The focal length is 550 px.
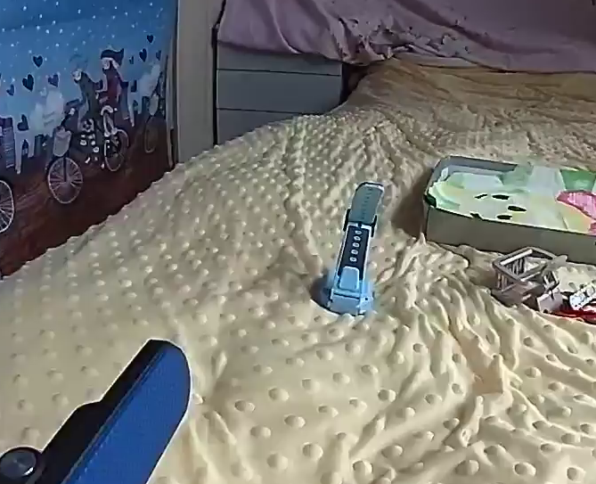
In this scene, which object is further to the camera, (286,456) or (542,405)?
(542,405)

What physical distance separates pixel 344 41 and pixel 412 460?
142.0 centimetres

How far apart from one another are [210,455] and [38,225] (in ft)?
2.66

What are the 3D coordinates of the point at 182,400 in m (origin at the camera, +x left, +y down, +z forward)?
(0.026, 0.034, 0.115)

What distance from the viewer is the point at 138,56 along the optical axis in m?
1.16

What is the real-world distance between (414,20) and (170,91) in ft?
2.50

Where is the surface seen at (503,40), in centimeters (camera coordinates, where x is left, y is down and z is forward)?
(-59.6, -59.8, 146.6)

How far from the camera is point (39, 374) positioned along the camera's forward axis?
297mm

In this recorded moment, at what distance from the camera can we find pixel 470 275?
1.484ft

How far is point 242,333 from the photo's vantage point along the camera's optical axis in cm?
36.9

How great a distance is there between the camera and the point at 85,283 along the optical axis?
402 mm

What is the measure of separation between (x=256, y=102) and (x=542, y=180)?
3.782 ft

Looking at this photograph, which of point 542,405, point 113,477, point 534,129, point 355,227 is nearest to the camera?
point 113,477

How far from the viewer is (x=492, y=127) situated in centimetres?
98.0

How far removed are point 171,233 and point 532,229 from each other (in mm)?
340

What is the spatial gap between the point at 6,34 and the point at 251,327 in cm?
73.6

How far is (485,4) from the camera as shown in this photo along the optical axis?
5.187 ft

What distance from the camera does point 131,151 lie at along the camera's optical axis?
3.934 ft

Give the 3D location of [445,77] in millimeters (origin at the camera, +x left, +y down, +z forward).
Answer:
(-405, -460, 1443)

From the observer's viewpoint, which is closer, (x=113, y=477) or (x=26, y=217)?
(x=113, y=477)

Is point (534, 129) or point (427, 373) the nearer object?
point (427, 373)

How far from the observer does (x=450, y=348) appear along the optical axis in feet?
1.20

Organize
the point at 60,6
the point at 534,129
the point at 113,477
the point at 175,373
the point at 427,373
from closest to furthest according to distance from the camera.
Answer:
the point at 113,477 → the point at 175,373 → the point at 427,373 → the point at 60,6 → the point at 534,129
